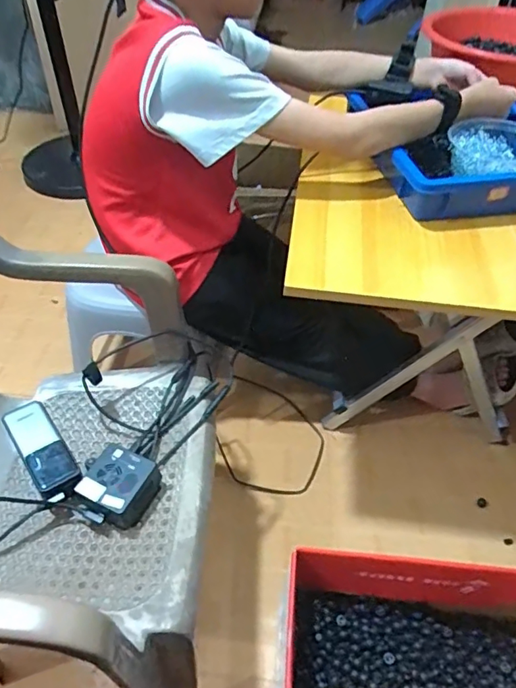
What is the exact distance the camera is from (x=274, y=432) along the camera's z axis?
109.4cm

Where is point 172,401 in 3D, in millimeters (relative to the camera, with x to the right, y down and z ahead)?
(-121, 82, 711)

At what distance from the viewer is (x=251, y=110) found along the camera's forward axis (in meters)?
0.67

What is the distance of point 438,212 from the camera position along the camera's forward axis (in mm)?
724

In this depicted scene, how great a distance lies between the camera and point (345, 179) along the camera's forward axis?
2.682ft

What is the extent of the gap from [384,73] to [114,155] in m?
0.48

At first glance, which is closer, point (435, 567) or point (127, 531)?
point (127, 531)

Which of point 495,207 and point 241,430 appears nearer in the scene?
point 495,207

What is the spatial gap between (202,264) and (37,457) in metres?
0.39

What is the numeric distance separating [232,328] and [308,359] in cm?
18.1

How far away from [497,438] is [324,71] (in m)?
0.80

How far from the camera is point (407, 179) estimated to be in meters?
0.72

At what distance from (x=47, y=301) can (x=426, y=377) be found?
97.5 cm

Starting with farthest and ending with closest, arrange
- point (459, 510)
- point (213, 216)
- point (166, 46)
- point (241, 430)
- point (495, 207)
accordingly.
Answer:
point (241, 430)
point (459, 510)
point (213, 216)
point (495, 207)
point (166, 46)

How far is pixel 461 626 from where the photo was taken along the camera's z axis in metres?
0.80

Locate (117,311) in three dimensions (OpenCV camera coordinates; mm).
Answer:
(-248, -56, 889)

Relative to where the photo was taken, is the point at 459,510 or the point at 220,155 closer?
the point at 220,155

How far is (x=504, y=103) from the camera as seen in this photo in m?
0.78

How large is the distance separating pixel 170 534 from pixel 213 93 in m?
0.55

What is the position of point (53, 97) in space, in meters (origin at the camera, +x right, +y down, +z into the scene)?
(-0.890, -1.068, 2.223)

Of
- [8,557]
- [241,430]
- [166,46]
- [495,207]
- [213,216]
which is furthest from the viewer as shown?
[241,430]

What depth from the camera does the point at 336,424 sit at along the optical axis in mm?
1060

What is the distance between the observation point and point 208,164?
0.70 m
